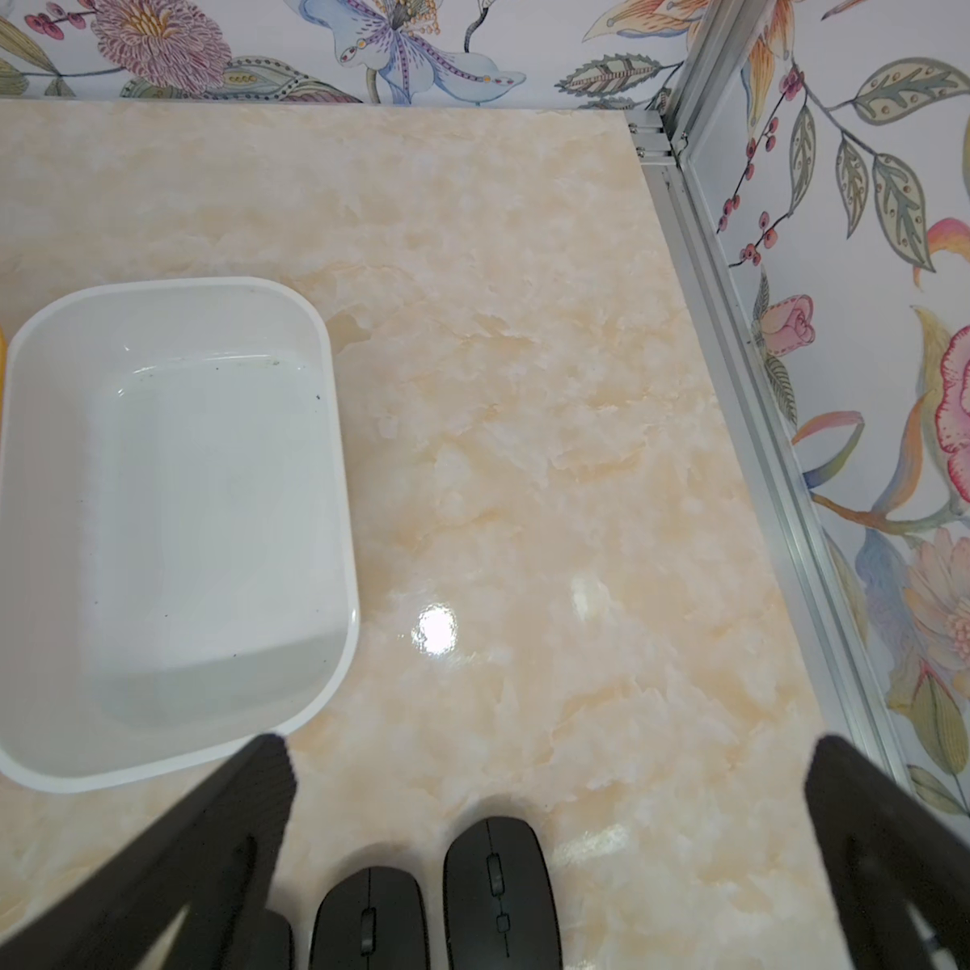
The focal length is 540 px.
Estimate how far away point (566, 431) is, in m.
0.41
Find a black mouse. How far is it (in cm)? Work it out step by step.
Position in the image: (499, 907)
Opposite edges: (443, 902), (551, 890)
Size in the image = √((551 − 443)² + (902 − 890)²) = 109 px
Real size ≈ 5.7 cm
Depth = focal length × real size / size in the image = 540 × 5.7 / 109 = 28.2 cm
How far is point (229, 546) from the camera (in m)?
0.34
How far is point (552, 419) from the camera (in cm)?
41.3
